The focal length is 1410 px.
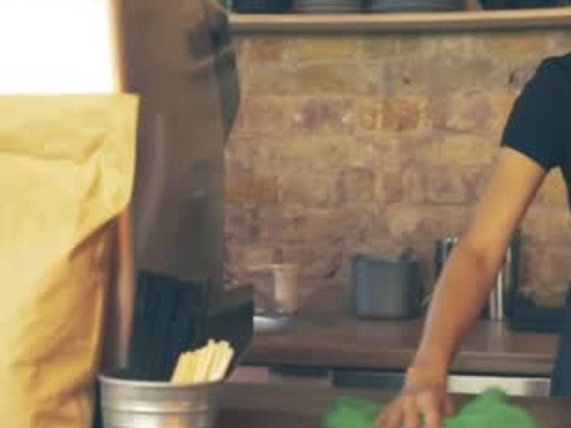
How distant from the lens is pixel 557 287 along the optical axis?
3524mm

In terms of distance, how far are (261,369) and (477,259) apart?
1.18 metres

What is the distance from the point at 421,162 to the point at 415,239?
20 centimetres

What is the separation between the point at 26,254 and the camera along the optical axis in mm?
1004

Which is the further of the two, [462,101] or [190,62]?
[462,101]

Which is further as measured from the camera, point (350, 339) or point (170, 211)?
point (350, 339)

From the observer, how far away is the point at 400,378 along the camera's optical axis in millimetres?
2871

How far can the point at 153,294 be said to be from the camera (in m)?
1.09

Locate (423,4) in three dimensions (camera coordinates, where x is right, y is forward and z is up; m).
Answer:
(0.33, 3.38, 0.50)

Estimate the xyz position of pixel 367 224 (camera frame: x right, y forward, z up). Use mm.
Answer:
(210, 3625, -26)

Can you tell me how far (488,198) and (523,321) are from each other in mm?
1284

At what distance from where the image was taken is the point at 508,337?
9.93 ft

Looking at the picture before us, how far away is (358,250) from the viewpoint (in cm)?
363

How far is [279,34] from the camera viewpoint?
3.64 meters

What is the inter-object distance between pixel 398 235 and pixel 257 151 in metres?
0.43

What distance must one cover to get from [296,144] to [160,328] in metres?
2.60

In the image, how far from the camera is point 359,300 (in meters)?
3.34

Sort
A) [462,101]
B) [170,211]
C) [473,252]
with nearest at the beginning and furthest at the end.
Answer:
[170,211]
[473,252]
[462,101]

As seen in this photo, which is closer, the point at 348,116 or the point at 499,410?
the point at 499,410

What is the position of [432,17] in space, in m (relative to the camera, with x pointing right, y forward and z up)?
(0.35, 3.38, 0.47)

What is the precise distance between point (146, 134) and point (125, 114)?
0.17 m

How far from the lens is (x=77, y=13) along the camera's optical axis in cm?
114

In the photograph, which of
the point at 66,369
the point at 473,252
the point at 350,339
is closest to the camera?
the point at 66,369
